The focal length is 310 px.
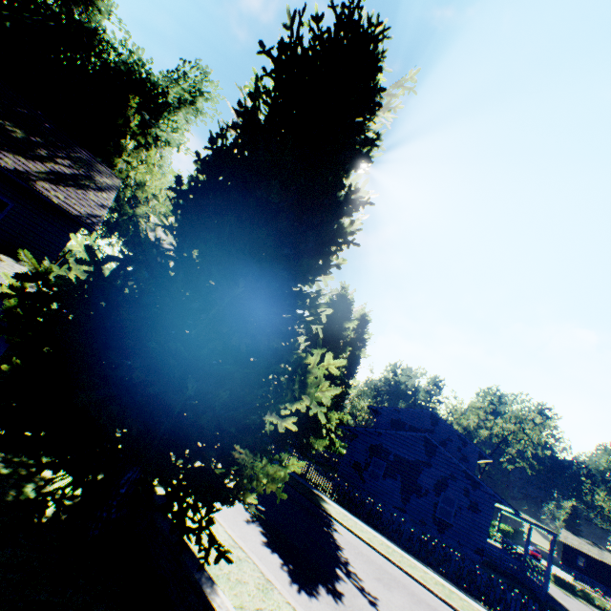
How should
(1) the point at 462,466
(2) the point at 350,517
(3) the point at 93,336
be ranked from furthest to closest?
1. (1) the point at 462,466
2. (2) the point at 350,517
3. (3) the point at 93,336

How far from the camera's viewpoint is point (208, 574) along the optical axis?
525 cm

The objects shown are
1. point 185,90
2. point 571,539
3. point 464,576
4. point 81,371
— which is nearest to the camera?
point 81,371

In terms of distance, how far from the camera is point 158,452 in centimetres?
530

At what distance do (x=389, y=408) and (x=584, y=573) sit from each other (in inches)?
2158

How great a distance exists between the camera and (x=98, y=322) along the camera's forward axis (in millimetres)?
5902

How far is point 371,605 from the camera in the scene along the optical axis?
8875mm

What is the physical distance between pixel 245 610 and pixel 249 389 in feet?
13.9

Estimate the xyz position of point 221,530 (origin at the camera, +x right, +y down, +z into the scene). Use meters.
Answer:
(-2.38, 6.40, 8.70)

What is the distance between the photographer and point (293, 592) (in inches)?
301

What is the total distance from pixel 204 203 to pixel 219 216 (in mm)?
484

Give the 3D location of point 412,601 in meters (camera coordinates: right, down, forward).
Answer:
(3.70, 10.20, 10.52)

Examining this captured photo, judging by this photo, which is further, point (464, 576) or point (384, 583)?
point (464, 576)

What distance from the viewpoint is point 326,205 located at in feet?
22.4

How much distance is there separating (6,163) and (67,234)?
2.96 m

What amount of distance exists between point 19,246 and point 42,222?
48.9 inches

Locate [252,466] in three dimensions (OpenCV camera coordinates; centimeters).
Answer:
(-113, 344, 654)

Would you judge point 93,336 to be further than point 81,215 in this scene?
No

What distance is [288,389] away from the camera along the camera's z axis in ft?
21.1

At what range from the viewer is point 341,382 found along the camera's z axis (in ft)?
165

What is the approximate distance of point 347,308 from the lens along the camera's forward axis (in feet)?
88.6

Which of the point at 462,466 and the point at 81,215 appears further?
the point at 462,466

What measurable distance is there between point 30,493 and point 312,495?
585 inches
